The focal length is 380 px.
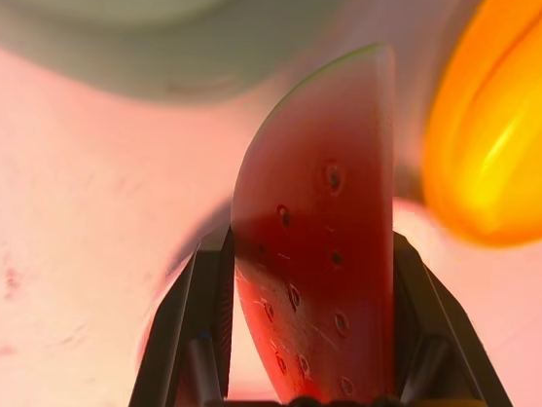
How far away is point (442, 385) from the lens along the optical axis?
7.6 centimetres

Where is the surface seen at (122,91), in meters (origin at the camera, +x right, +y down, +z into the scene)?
(-0.055, -0.042, 0.142)

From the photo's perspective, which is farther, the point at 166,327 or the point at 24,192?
the point at 24,192

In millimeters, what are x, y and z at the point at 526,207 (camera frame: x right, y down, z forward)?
(150, 3, 223)

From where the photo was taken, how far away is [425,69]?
0.169m

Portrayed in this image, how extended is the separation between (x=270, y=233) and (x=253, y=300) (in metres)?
0.032

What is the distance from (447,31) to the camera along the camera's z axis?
0.529 ft

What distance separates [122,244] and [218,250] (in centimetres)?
9.6

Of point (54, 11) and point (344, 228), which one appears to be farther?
point (54, 11)

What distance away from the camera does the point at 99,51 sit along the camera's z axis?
13.4cm

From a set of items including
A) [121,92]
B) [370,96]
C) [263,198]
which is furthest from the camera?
[121,92]

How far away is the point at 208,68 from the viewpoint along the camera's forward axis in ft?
0.477

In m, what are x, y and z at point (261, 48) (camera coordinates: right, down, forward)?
(-0.004, -0.059, 0.146)

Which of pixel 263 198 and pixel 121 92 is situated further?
pixel 121 92

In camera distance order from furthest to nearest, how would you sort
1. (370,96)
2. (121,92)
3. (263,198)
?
1. (121,92)
2. (263,198)
3. (370,96)

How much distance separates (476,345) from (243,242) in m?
0.066

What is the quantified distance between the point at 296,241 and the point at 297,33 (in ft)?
0.294

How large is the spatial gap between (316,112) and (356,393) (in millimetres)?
70

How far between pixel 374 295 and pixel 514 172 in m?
0.166

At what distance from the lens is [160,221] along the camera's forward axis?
17.7cm

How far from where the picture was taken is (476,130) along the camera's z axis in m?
0.185

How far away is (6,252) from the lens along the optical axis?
0.544 feet

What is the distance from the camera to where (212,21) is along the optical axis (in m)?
0.137
